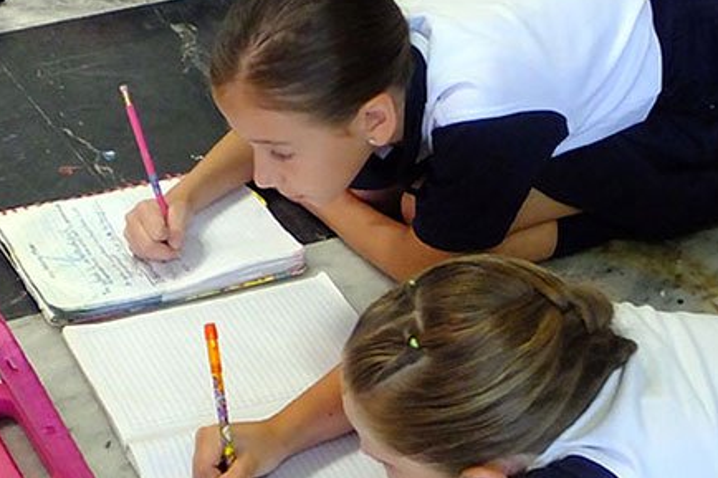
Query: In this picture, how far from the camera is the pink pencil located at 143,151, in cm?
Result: 207.6 centimetres.
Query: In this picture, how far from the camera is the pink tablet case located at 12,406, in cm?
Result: 196.0 centimetres.
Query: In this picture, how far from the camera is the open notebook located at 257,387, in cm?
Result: 198.9 centimetres.
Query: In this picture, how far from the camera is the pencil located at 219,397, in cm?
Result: 185.9 centimetres.
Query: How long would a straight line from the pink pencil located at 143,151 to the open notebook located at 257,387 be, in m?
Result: 0.231 metres.
